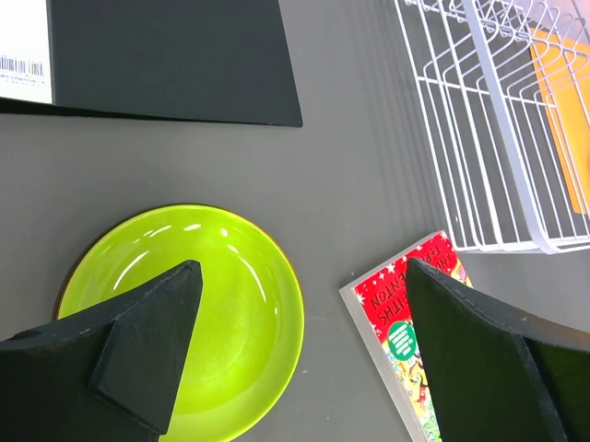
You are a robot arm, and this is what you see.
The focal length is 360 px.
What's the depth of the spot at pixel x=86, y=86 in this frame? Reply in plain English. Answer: From the lens, the spot at pixel x=86, y=86 is about 25 cm away.
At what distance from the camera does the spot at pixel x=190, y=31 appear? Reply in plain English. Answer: From the lens, the spot at pixel x=190, y=31 is about 31 cm away.
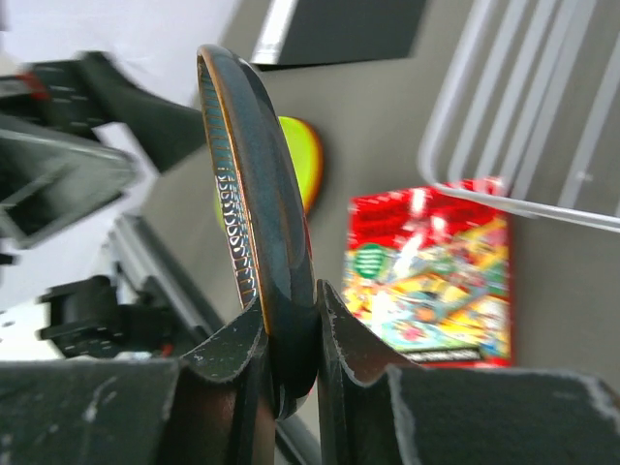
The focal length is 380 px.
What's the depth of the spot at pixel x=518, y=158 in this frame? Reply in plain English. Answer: From the lens, the spot at pixel x=518, y=158 is about 29 cm away.
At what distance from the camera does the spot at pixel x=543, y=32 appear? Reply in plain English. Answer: From the lens, the spot at pixel x=543, y=32 is about 30 cm away.
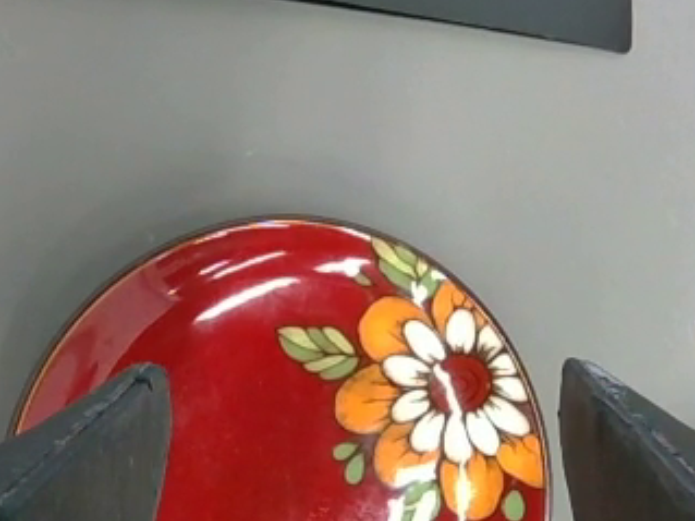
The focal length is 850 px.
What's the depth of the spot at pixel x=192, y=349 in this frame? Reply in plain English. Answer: From the lens, the spot at pixel x=192, y=349 is about 24 cm away.
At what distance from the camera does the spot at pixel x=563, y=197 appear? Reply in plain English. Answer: From the lens, the spot at pixel x=563, y=197 is about 29 cm away.
